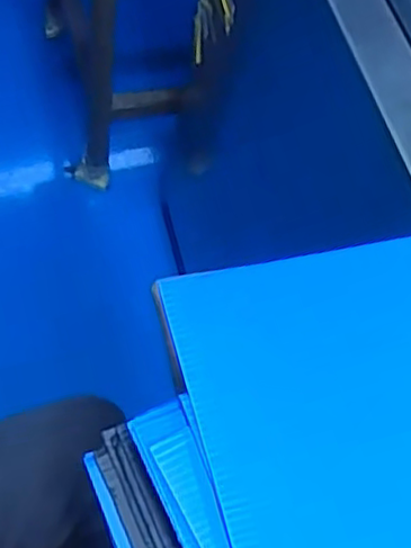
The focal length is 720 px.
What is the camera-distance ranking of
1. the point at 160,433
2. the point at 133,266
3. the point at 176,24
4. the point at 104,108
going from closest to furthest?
1. the point at 160,433
2. the point at 104,108
3. the point at 176,24
4. the point at 133,266

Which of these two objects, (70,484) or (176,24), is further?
(176,24)

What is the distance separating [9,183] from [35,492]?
133.5 centimetres

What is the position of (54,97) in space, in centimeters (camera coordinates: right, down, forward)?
(-37.0, -43.4, 171.2)

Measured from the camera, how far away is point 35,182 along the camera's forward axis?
185.2 centimetres

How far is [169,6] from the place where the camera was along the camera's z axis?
5.293 feet

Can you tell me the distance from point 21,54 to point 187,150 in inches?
22.23

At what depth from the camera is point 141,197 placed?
171.9cm

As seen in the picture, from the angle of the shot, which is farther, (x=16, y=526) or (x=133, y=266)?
(x=133, y=266)

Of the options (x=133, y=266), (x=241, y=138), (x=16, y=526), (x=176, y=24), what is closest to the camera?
(x=16, y=526)

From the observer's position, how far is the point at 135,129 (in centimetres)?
147.0

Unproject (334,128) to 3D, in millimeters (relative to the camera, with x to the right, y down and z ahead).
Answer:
(240, -275, 1376)

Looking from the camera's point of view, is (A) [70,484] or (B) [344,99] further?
(B) [344,99]

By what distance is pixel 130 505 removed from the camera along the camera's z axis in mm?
359

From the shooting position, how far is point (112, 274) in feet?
6.142

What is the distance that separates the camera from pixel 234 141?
1416mm

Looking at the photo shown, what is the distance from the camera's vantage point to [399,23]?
23.66 inches

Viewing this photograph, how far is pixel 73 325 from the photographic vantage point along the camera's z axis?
75.18 inches

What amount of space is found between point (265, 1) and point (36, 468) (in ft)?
3.078

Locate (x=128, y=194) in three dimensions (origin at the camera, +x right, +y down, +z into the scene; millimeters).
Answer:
(-188, -196, 1741)

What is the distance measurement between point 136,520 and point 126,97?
3.244 ft

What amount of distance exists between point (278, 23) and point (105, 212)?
2.292 feet

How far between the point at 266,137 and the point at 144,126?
250 millimetres
